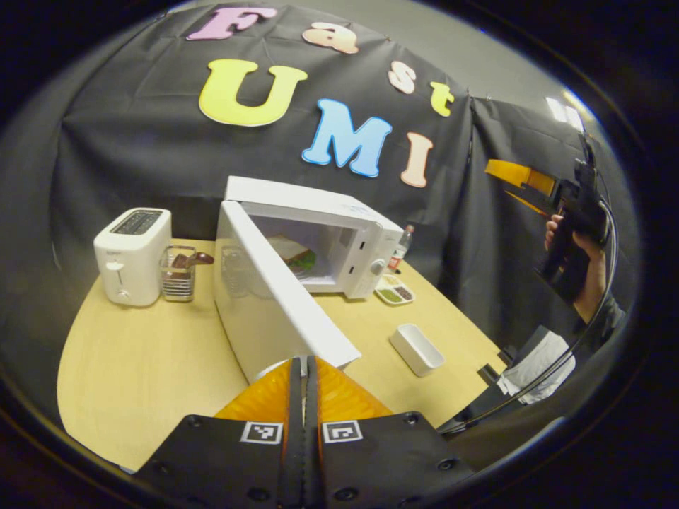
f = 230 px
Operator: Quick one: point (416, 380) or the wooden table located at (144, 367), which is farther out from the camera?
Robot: Farther: point (416, 380)
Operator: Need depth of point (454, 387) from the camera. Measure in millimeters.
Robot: 442 mm.
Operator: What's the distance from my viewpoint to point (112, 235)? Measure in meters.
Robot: It's about 0.273 m away.
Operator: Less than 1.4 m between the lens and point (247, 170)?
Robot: Yes.
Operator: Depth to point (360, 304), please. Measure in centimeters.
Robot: Point (360, 304) sits about 66.1 cm away.
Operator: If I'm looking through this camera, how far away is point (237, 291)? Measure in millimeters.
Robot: Its depth is about 283 mm.
